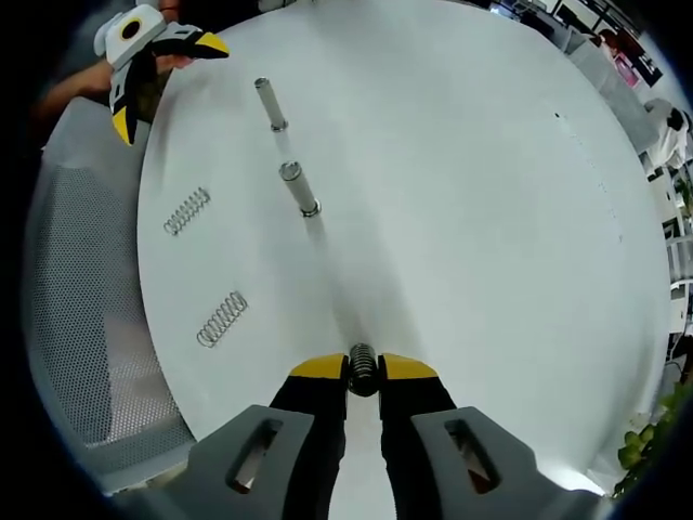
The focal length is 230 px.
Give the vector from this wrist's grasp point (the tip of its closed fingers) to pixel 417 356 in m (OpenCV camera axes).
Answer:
(0.039, 0.008, 0.019)

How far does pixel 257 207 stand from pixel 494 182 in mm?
201

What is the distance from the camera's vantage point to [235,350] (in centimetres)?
14.4

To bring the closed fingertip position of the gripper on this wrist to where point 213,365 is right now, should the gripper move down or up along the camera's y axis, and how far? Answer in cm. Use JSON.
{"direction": "down", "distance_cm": 2.5}

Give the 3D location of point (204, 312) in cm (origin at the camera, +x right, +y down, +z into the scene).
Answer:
(-12.0, 4.4, 14.9)

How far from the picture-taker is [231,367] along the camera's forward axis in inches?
5.57

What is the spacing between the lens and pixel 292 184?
11.7cm

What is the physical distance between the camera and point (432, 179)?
0.169 meters

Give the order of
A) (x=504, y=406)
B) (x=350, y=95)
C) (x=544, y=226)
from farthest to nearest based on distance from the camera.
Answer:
(x=350, y=95)
(x=544, y=226)
(x=504, y=406)

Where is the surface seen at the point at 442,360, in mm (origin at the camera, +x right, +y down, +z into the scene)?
(62, 74, 143)

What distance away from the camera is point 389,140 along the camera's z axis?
175mm

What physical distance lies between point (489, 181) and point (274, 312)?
20.5 cm

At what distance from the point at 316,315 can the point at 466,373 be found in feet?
0.390

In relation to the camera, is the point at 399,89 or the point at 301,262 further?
the point at 399,89

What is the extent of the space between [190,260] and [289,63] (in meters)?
0.254

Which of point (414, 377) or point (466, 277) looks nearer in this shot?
point (414, 377)

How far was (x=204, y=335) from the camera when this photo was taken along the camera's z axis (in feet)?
0.478

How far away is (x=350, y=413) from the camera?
5.36 inches

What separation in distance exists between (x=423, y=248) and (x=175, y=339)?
21.9 centimetres

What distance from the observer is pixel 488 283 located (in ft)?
0.504

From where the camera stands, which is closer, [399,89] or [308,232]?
[308,232]

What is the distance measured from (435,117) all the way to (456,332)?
191 millimetres

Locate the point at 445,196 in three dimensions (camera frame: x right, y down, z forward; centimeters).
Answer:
(7.1, -4.7, 16.6)

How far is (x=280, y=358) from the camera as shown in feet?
0.472

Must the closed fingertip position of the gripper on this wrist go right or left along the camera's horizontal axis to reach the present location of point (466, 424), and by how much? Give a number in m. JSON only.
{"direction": "right", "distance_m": 0.028}

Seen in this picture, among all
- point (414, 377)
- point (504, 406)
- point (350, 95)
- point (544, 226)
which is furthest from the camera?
point (350, 95)

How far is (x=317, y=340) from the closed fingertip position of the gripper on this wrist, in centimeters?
3.7
